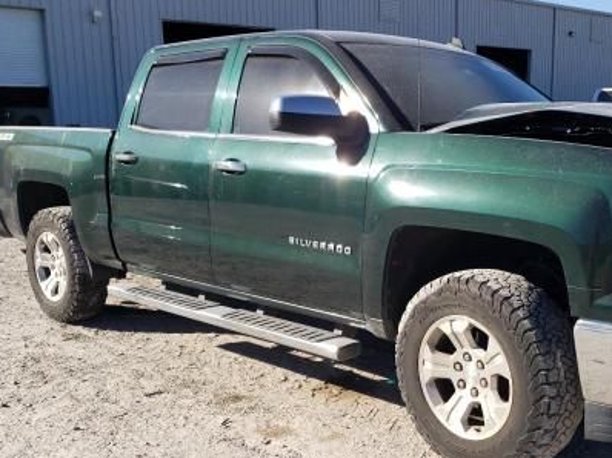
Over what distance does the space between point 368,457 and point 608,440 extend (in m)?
1.14

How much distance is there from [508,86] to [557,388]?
227 centimetres

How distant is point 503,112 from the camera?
3624 mm

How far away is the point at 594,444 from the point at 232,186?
2322 millimetres

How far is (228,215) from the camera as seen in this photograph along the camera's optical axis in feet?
14.6

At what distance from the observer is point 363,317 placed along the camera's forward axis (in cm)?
384

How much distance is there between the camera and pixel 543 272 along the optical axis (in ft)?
11.5

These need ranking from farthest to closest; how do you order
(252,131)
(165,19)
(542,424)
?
(165,19), (252,131), (542,424)

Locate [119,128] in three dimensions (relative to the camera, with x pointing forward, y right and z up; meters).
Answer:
(5.43, -1.24, 0.67)

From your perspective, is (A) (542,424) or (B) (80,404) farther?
(B) (80,404)

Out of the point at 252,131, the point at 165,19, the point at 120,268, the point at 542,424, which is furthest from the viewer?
the point at 165,19

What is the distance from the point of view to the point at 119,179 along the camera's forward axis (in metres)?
5.29

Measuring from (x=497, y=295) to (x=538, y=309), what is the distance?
0.58ft

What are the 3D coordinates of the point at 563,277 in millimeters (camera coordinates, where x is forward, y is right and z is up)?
(3347, 1122, -210)

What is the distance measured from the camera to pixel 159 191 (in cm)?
494

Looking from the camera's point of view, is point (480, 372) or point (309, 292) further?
point (309, 292)

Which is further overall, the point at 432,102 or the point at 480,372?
the point at 432,102

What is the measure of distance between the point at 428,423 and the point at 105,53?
17.5 meters

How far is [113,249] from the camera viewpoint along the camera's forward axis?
548 centimetres

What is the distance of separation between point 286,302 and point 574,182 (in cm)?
182

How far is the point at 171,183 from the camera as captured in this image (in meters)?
4.83

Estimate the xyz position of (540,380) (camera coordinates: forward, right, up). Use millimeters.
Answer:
(3017, 924, -597)

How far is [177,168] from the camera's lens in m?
4.79
